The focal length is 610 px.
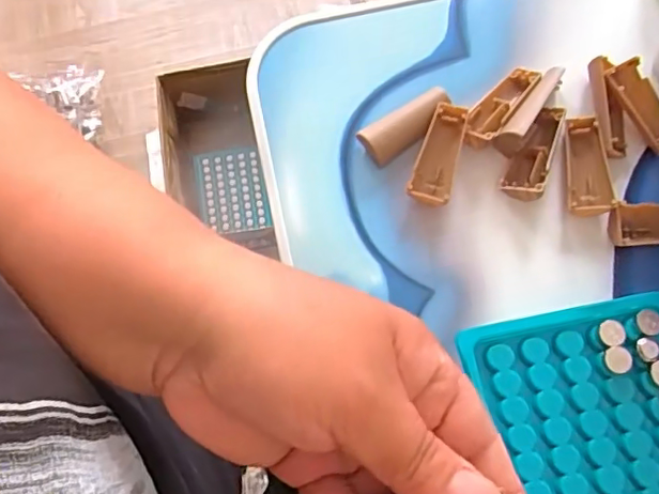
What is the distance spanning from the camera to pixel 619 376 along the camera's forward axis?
267 mm

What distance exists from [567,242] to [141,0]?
0.87 m

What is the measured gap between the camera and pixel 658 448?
0.851 ft

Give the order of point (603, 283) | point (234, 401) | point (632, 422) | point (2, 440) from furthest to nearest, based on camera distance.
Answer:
point (603, 283), point (632, 422), point (234, 401), point (2, 440)

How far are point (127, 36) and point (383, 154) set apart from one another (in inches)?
30.73

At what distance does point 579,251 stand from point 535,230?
23 mm

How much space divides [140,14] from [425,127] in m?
0.80

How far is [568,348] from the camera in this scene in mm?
270

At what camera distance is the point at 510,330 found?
272 millimetres

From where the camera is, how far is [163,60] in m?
0.93

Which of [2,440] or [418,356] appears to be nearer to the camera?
[2,440]

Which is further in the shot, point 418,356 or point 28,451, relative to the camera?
point 418,356

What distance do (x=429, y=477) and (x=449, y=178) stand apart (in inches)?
6.32

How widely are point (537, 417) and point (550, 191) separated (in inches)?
4.40

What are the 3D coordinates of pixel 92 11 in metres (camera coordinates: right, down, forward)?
(-0.379, -0.377, 0.978)

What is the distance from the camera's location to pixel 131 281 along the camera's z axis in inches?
7.23

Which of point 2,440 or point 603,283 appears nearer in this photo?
point 2,440

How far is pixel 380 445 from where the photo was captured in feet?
0.59

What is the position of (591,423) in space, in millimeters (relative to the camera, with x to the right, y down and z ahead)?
(112, 76, 262)

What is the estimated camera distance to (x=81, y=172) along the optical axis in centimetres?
20.3

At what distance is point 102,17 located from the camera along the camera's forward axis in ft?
3.19

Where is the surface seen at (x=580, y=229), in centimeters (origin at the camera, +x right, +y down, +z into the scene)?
(12.4, -0.9, 30.3)

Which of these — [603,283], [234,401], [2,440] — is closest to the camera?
[2,440]
